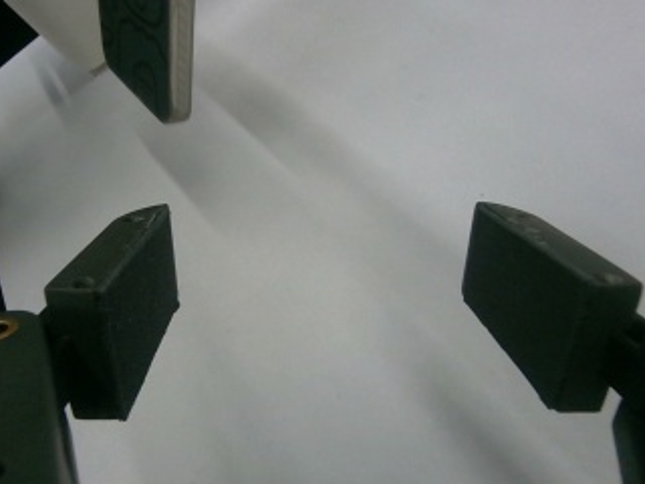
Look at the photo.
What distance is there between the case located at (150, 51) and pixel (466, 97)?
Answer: 144 millimeters
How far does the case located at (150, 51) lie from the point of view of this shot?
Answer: 173 millimeters
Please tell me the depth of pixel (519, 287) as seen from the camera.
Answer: 88 millimeters
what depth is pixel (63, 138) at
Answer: 320 millimeters
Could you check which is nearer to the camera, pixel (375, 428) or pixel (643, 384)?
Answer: pixel (643, 384)
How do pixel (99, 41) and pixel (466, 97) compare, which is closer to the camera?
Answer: pixel (466, 97)
